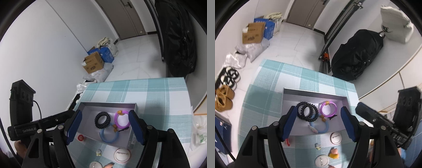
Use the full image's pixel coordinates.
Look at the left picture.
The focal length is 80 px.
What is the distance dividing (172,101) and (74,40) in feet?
4.383

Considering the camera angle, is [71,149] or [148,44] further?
[148,44]

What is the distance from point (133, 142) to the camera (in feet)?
0.468

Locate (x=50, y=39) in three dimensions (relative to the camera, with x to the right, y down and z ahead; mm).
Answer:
(-718, -648, 691)

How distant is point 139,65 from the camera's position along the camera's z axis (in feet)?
3.110

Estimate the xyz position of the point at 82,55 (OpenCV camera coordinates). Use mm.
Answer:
(-365, -560, 1161)

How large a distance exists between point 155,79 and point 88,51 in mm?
1290

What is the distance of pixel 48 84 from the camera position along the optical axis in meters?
0.778

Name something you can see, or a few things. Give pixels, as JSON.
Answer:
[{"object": "hair ties", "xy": [96, 121]}]

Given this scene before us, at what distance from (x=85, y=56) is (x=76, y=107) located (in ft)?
3.571

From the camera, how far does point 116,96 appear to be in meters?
0.278

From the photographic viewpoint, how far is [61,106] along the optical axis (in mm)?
922

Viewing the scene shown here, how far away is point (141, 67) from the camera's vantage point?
91.6 centimetres

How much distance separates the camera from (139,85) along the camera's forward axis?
25.6cm

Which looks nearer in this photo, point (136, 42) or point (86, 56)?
point (86, 56)

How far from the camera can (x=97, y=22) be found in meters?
1.380

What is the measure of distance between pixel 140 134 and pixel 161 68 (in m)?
0.953

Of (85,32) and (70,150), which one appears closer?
(70,150)
